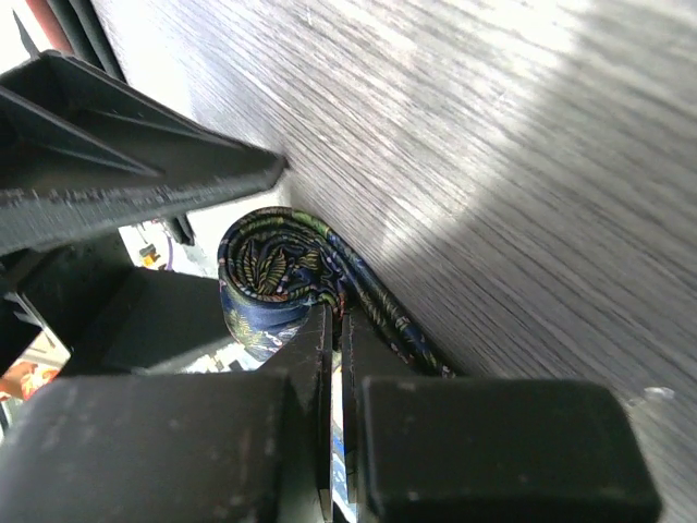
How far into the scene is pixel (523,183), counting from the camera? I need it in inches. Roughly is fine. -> ~3 inches
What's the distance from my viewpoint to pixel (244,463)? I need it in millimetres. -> ~37 millimetres
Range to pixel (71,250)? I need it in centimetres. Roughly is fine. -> ~17 centimetres
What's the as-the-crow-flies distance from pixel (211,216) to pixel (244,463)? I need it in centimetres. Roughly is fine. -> ~26 centimetres
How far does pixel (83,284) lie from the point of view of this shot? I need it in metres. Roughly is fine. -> ~0.18 metres
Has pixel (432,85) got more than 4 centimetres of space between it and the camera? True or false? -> true
